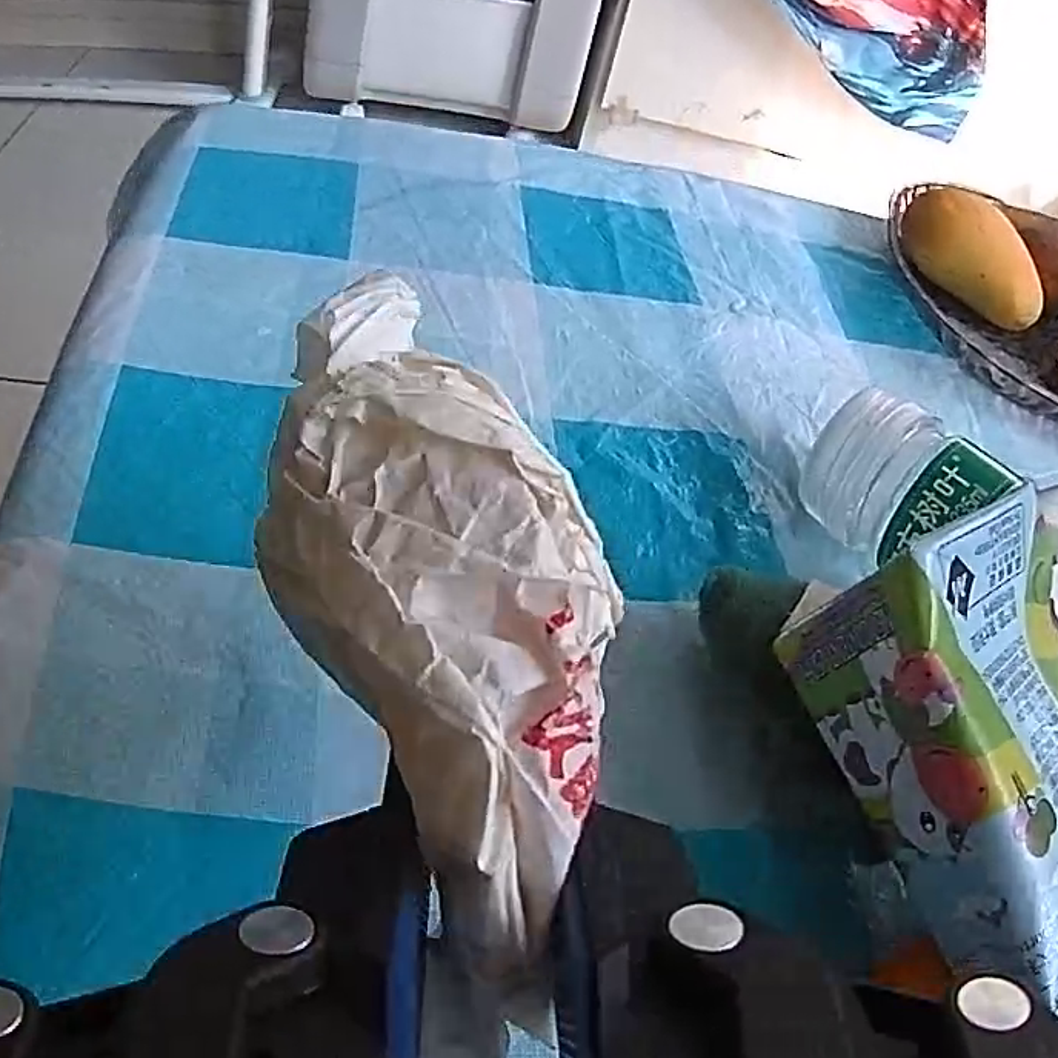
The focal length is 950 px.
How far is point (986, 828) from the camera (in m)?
0.127
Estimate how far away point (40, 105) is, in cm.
114.0
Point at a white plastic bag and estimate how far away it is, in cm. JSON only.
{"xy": [428, 552], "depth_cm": 9.8}
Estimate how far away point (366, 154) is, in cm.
31.2
